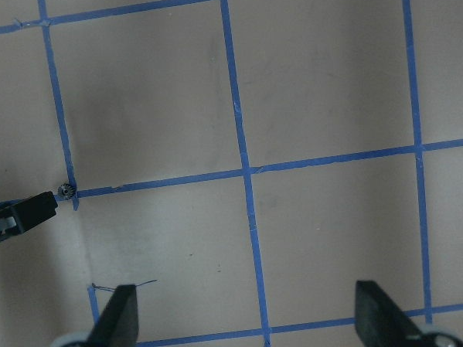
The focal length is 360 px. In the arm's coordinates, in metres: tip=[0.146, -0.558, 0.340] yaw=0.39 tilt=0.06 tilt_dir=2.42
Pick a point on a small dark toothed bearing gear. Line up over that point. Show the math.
Small dark toothed bearing gear: at (66, 192)
Going straight down, the gripper lands at: (233, 188)
Offset right in the picture ≈ -0.235 m
Offset up in the picture ≈ 0.001 m
Picture right, in the arm's axes = (cos(yaw), sin(yaw)) = (cos(0.39), sin(0.39)) = (0.925, 0.380)
Picture up, in the arm's axes = (-sin(yaw), cos(yaw)) = (-0.380, 0.925)
Move = offset right × picture right + offset up × picture up = -0.235 × (0.925, 0.380) + 0.001 × (-0.380, 0.925) = (-0.218, -0.088) m
Goal = tip + move = (0.146, -0.558) + (-0.218, -0.088) = (-0.072, -0.646) m
Distance to move = √((-0.218)² + (-0.088)²) = 0.235 m
Lined up already (within 0.02 m)? 0.235 ≥ 0.02, so no
